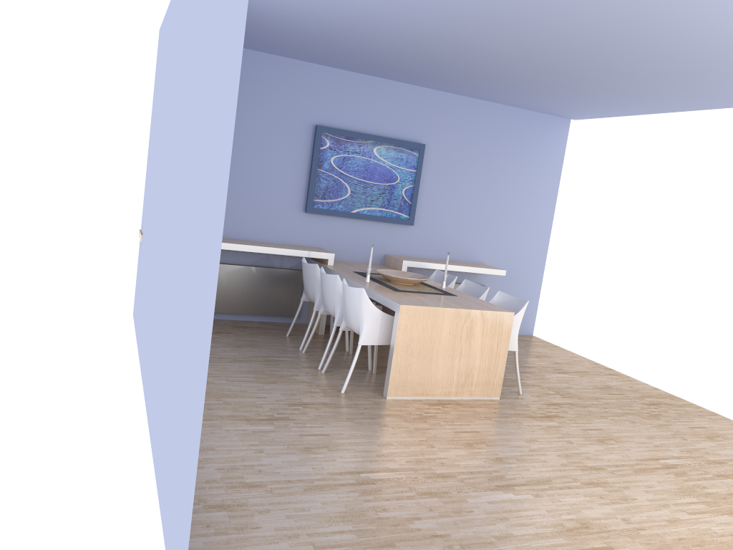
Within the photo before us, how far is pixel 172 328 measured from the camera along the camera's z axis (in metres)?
2.87

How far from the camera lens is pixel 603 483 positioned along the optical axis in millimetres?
3740

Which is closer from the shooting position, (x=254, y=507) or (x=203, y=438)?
(x=254, y=507)

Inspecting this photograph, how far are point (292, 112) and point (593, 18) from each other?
11.1 feet

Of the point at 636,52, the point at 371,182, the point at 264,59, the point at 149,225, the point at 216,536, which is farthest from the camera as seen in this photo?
the point at 371,182

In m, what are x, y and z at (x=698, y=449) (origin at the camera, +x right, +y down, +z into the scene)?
(2.39, 1.25, 4.57)

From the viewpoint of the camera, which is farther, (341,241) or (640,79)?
(341,241)

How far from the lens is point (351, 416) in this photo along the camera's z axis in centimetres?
425

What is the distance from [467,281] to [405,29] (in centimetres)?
249

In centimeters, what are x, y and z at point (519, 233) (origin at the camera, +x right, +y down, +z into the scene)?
(185, -50, 769)

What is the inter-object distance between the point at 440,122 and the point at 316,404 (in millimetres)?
3896

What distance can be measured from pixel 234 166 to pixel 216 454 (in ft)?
11.8

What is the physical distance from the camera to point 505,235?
7.62 m

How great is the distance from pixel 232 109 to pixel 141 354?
3.25 metres

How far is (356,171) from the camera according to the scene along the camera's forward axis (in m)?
6.72

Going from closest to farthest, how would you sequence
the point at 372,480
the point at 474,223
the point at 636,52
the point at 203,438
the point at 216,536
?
the point at 216,536 → the point at 372,480 → the point at 203,438 → the point at 636,52 → the point at 474,223

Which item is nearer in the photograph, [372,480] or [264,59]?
[372,480]

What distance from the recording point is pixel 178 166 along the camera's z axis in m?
3.21

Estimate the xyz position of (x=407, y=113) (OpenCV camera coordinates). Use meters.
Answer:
(0.45, -1.75, 6.90)

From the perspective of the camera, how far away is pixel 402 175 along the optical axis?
6924 mm

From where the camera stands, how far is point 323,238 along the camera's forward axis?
6.79 m

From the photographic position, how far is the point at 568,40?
4.33 metres

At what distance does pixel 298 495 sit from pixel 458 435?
4.74 ft
